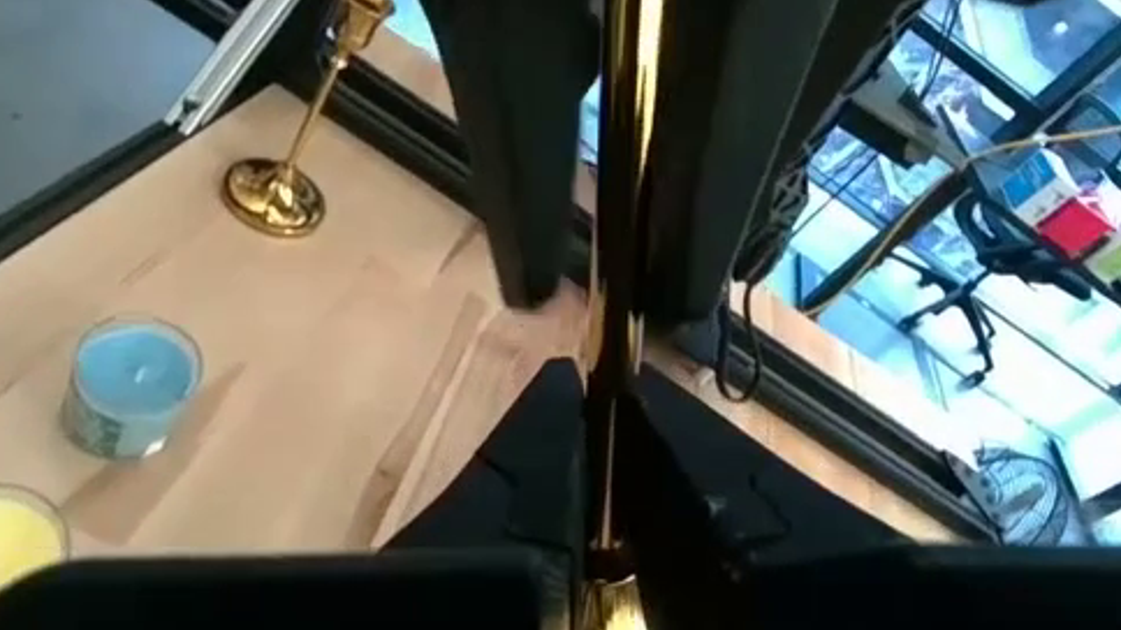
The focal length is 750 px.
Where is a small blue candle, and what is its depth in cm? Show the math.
Pixel: (135, 378)
Endpoints: (95, 452), (159, 323)
Span in the image = √((159 - 95)² + (452 - 323)²) = 144 px
Actual span ≈ 6.1 cm
Distance = focal length · actual span / span in the image = 750 · 6.1 / 144 = 31.8 cm
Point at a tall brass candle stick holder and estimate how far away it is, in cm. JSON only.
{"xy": [274, 198], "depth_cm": 48.9}
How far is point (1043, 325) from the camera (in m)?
3.66
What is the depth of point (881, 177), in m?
3.41
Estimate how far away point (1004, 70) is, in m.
3.34
